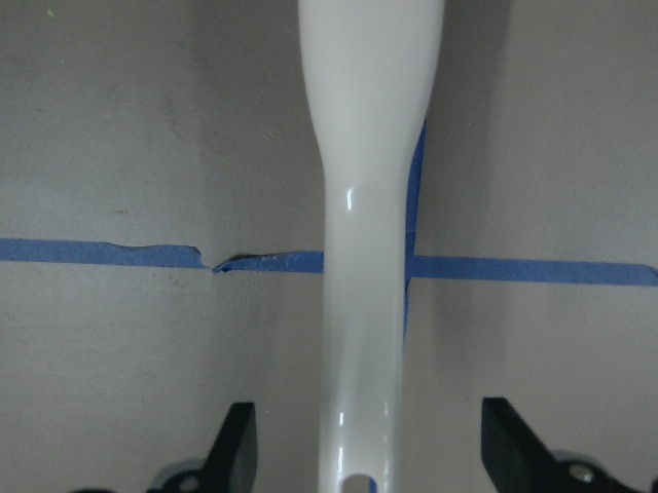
Question: distance from the spot at pixel (x=308, y=341) to the spot at pixel (x=295, y=58)?
A: 0.118 metres B: 0.079 metres
Answer: A

Question: Calculate the distance from the spot at pixel (x=404, y=164) to the spot at pixel (x=249, y=234).
A: 0.088 metres B: 0.023 metres C: 0.045 metres D: 0.172 metres
Answer: A

Question: how far away is the spot at pixel (x=108, y=413) from the spot at pixel (x=594, y=23)
A: 0.469 metres B: 0.262 metres
Answer: B

Question: Camera distance of the spot at pixel (x=516, y=139)?
A: 0.263 metres B: 0.182 metres
Answer: B

Question: So which is further, the spot at pixel (x=404, y=164) or the spot at pixel (x=249, y=234)?
A: the spot at pixel (x=249, y=234) B: the spot at pixel (x=404, y=164)
Answer: A

Question: Can you tell how far the spot at pixel (x=108, y=413) is from the camera?
A: 0.142 metres B: 0.088 metres C: 0.055 metres D: 0.227 metres
Answer: D

